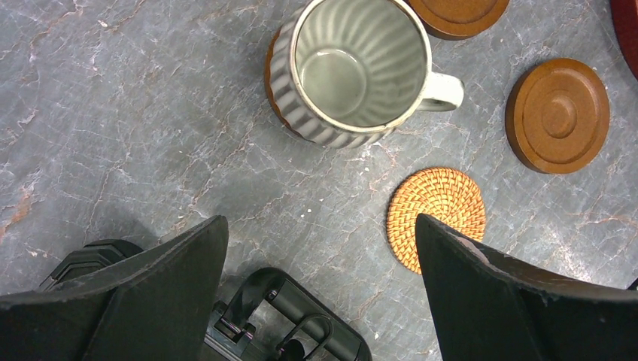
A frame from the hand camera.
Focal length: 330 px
**What depth would a depth sensor at the camera report for the spot at pixel (479, 189) (centimetres)?**
30.0

**Work out how far the spot at pixel (454, 207) is from the camera's viewpoint. (in centimetres)**
29.4

**Am I right that the spot at pixel (139, 153) is closer to the camera than the spot at pixel (89, 324), or not? Yes or no?**
no

**Report the depth value at the spot at pixel (252, 186). (in centimetres)**
26.5

**is the camera less than 20 centimeters away from the spot at pixel (150, 336)
Yes or no?**
yes

**Next, the distance between the spot at pixel (479, 189) and the spot at pixel (252, 186). (in centimetres)**
20.6

**From this vantage point, how far off is the spot at pixel (272, 337) (centimetres)?**
27.5

**how far away is the spot at pixel (89, 324) from the spot at pixel (272, 337)
(in centimetres)**
24.0

